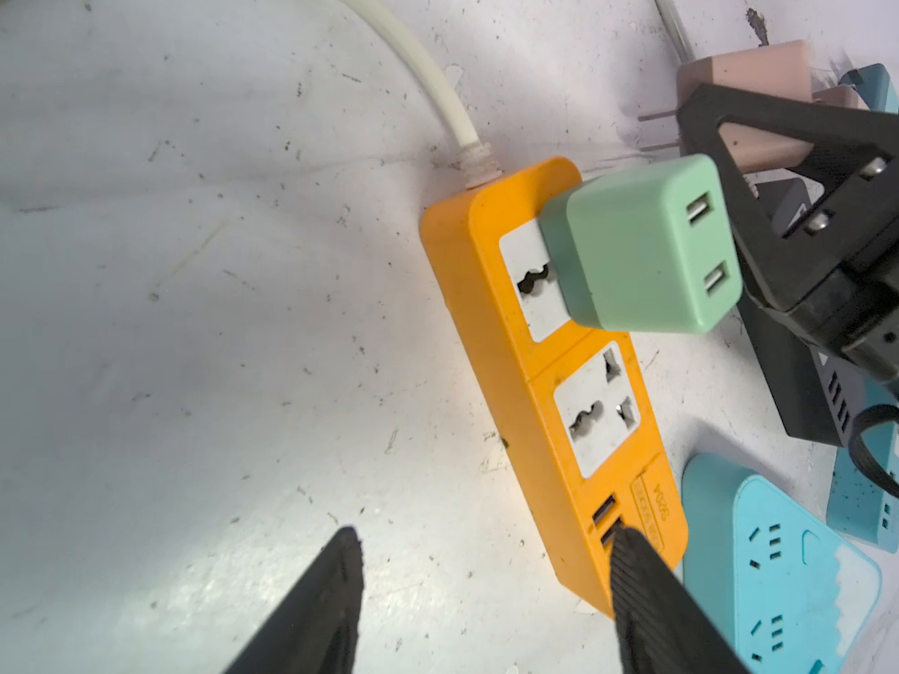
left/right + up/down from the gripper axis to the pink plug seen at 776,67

0.106 m to the right, then 0.080 m up

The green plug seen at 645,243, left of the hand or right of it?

right

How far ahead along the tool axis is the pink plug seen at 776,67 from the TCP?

0.125 m

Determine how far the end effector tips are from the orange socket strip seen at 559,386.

0.066 m

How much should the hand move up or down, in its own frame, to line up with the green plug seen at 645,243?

0.046 m up

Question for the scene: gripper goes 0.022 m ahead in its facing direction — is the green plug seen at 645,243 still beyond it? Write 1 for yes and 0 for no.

1

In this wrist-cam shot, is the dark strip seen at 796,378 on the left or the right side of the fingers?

right

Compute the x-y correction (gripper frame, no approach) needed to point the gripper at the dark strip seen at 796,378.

0.180 m to the right, then 0.077 m down

